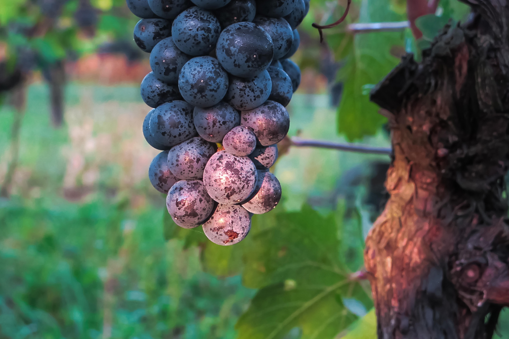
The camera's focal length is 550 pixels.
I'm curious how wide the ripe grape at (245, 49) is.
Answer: 0.6 inches
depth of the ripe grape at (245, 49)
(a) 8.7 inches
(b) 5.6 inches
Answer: (b) 5.6 inches
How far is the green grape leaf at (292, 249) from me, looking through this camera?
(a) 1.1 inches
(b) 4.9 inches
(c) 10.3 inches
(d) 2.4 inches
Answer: (c) 10.3 inches
